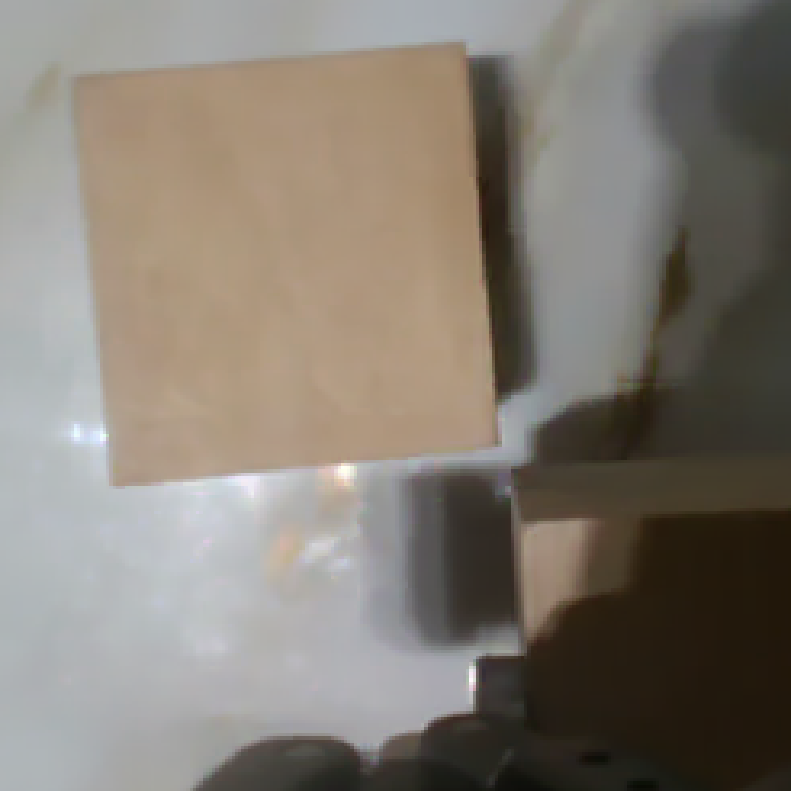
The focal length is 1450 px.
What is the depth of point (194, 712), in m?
0.272
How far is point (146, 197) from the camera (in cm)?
21.1
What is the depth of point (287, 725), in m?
0.273
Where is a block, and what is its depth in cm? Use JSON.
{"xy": [278, 172], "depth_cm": 21.1}
